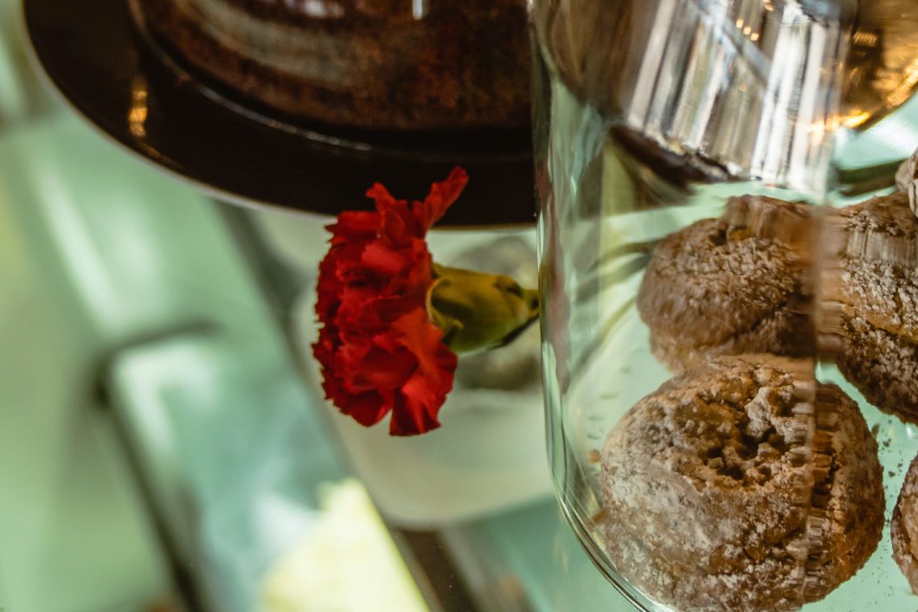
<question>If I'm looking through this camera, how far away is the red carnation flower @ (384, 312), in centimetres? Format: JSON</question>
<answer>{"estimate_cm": 50.1}</answer>
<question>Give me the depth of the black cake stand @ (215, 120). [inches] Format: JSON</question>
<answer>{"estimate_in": 22.8}</answer>
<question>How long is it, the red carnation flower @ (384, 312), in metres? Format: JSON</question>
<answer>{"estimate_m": 0.065}</answer>
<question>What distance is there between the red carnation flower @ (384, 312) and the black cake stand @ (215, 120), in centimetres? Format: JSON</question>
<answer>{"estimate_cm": 11.6}</answer>
